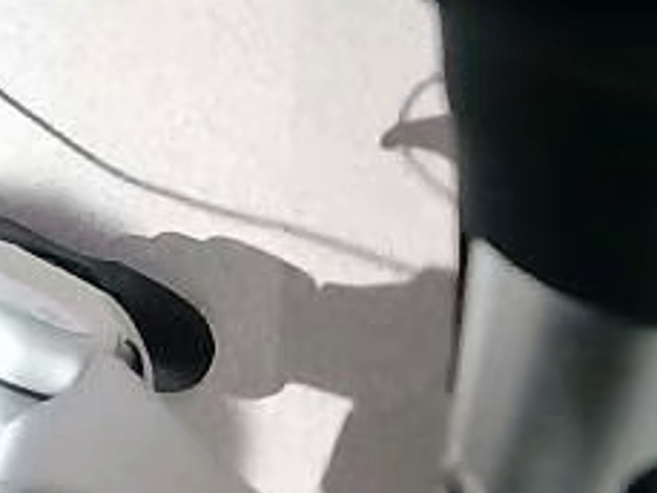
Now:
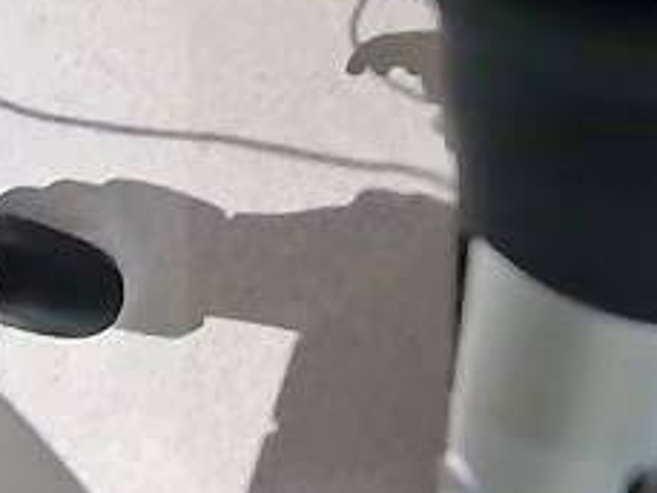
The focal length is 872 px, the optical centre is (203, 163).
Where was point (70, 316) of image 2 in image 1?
[168, 366]
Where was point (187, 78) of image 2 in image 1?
[289, 144]
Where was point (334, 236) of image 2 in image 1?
[420, 310]
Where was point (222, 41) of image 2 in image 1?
[324, 111]
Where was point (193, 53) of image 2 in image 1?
[296, 120]
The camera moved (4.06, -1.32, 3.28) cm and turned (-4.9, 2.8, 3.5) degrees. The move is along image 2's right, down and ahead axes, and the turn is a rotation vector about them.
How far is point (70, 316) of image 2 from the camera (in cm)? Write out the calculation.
Match in image 1: (168, 366)
Lens distortion: small
Without the rotation = (168, 366) rotated by (4.9, -2.8, -3.5) degrees = (136, 292)
Shift in x = 136 − 70 = 66 px
Pixels from centre = 136 − 203 = -67 px
Depth = (focal length × move right − pixels from centre × move ahead) ÷ shift = (872 × 4.06 − (-67) × 3.28) ÷ 66 = (3540.32 − (-219.76)) ÷ 66 = 3760.08 ÷ 66 = 57.0 cm
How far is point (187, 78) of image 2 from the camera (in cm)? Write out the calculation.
Match in image 1: (289, 144)
Lens distortion: small
Without the rotation = (289, 144) rotated by (4.9, -2.8, -3.5) degrees = (243, 65)
Shift in x = 243 − 187 = 56 px
Pixels from centre = 243 − 203 = 40 px
Depth = (focal length × move right − pixels from centre × move ahead) ÷ shift = (872 × 4.06 − 40 × 3.28) ÷ 56 = (3540.32 − 131.2) ÷ 56 = 3409.12 ÷ 56 = 60.9 cm
